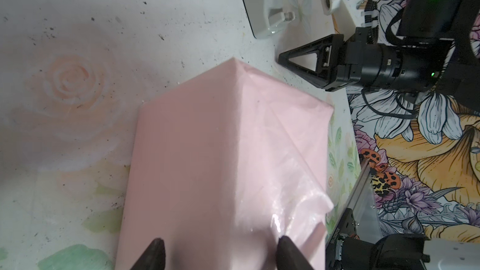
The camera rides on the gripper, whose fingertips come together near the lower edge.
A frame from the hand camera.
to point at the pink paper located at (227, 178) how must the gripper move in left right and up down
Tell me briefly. Correction is 0.1 inches to the right and 1.5 inches up.
